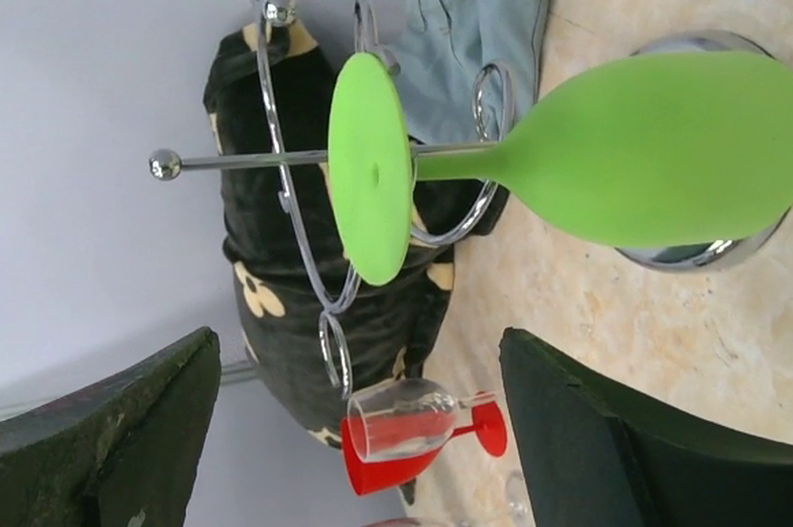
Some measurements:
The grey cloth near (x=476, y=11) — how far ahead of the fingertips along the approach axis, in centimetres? 38.4 cm
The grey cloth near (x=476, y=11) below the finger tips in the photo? no
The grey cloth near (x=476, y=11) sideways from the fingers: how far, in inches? right: 3.6 in
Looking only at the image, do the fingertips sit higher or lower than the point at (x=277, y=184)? lower
